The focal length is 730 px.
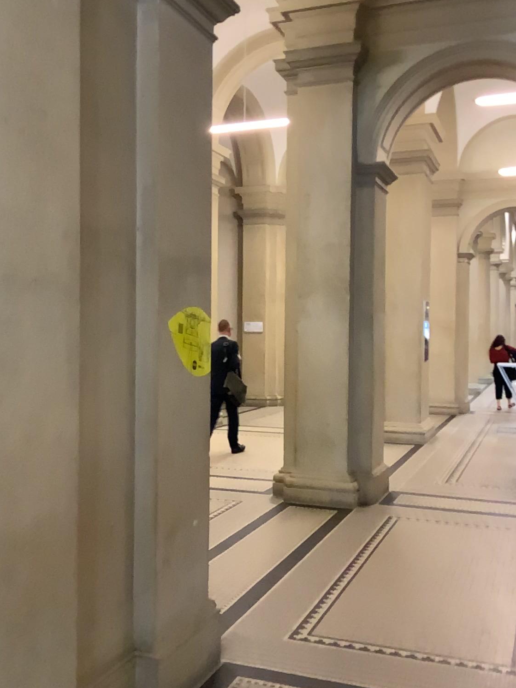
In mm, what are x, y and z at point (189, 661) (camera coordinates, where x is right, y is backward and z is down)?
(-309, -3361, 1441)

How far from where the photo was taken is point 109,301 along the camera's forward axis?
2943mm

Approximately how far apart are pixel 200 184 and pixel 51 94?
3.61 feet

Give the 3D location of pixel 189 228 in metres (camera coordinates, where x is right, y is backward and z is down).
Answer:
(-0.31, -3.38, -0.53)

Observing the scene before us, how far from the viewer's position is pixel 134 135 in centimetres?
309

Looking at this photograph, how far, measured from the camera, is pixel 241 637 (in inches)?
153

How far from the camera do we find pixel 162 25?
3.13 meters

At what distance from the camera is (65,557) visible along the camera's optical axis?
2548 mm

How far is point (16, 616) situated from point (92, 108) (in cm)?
179

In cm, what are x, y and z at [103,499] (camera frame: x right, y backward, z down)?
(-61, -295, 62)

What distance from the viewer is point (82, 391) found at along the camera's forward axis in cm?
273

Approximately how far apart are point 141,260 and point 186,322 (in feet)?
1.27

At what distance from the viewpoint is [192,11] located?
3.30 m

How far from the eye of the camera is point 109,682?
2.95m

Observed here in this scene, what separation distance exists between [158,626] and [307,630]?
1.12 metres

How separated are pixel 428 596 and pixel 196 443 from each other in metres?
1.93

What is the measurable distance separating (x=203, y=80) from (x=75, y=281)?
133cm

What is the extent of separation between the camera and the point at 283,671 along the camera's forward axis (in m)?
3.50
